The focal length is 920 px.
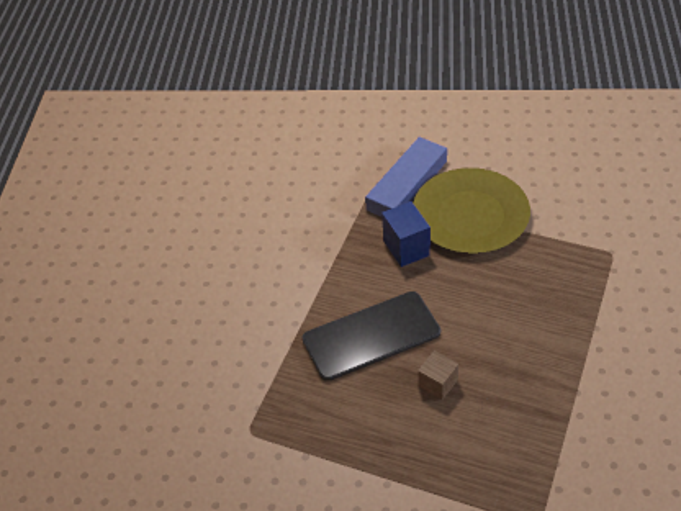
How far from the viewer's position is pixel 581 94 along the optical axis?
1.360m

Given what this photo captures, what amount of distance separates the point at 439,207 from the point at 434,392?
29.3 centimetres

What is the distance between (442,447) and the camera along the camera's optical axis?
992 millimetres

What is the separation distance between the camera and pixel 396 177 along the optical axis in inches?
48.54

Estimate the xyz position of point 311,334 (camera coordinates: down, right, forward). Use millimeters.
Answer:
(95, -34, 1094)

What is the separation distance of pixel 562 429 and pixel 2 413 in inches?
25.11

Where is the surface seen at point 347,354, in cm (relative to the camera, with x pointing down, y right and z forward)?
(11.6, 0.9, 107.2)

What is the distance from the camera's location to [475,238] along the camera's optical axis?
3.880 feet

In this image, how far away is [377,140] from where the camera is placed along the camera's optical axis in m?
1.324

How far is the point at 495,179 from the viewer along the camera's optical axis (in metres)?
1.238

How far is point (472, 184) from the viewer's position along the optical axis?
124.1cm

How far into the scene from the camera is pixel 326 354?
1.074 meters

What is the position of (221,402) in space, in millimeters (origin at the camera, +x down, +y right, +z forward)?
(168, -136, 1051)

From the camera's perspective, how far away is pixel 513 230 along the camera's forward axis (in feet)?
3.860
